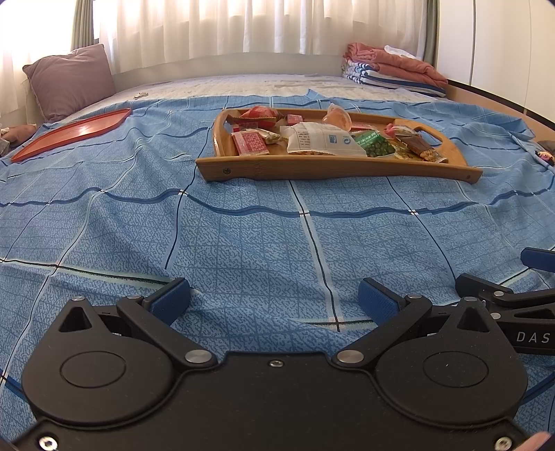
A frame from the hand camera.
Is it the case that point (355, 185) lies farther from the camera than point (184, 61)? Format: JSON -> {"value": false}
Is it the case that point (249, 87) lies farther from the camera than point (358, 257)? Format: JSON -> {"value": true}
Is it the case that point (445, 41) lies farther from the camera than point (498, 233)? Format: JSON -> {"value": true}
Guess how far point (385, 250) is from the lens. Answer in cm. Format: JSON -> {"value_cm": 17.9}
